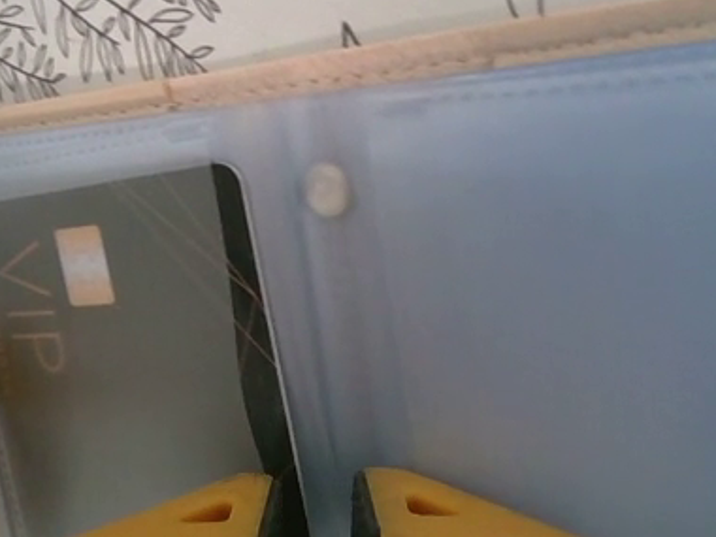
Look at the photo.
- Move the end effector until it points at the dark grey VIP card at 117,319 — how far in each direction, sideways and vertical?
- Left: 0.028 m, then up: 0.016 m.
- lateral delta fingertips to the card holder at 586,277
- Right: 0.027 m.
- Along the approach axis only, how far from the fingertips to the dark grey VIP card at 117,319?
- 0.019 m.
